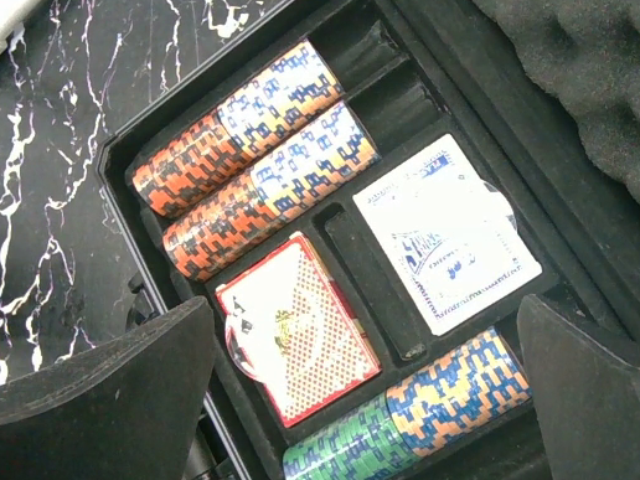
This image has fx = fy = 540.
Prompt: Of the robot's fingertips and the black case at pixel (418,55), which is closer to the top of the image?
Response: the black case at pixel (418,55)

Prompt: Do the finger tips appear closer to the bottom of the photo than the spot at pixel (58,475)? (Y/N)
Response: N

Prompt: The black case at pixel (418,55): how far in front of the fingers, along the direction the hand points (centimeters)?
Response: 18.0

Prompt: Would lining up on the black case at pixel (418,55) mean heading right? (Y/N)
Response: Y

